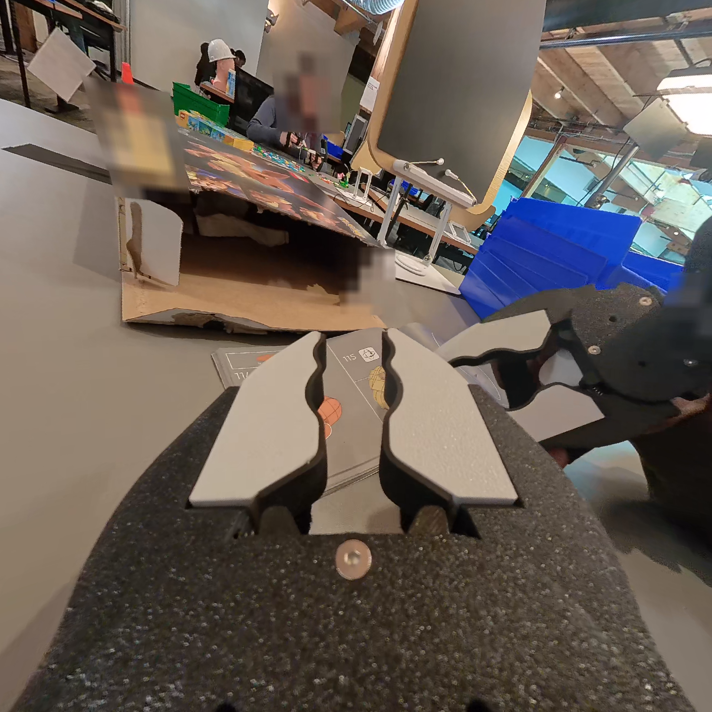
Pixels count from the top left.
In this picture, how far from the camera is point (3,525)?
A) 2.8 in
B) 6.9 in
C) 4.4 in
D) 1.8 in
C)

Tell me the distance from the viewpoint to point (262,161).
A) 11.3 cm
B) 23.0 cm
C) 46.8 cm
C)

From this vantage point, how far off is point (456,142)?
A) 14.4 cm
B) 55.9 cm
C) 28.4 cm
B)

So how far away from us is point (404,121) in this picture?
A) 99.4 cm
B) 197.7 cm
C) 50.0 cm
C)

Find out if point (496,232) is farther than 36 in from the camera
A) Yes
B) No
B)

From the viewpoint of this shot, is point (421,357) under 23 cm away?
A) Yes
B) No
A)

